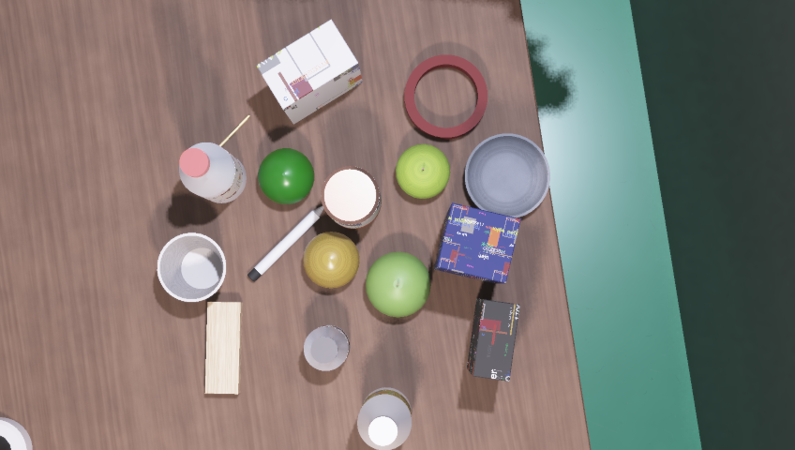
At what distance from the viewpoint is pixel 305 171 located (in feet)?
5.681

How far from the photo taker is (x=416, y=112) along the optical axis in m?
1.766

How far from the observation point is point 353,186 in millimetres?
1664

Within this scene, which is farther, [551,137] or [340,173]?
[551,137]

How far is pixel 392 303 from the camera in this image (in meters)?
1.715

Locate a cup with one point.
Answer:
(191,267)

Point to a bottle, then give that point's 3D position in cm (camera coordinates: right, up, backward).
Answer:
(384, 419), at (-1.3, -20.2, -154.4)

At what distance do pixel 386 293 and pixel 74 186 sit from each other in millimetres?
405

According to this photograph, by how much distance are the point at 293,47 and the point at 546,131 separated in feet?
3.268

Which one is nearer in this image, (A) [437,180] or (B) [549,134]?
(A) [437,180]

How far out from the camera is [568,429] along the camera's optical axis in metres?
1.772

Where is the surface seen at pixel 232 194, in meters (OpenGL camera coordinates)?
(-0.192, 0.036, -1.737)

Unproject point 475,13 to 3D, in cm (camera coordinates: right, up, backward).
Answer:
(9.5, 25.5, -179.4)

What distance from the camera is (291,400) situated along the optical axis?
5.827 feet

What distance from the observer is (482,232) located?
1583 mm

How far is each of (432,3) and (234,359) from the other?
489 mm

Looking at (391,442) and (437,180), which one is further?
(437,180)

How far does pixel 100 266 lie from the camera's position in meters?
1.785

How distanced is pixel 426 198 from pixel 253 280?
0.749 feet
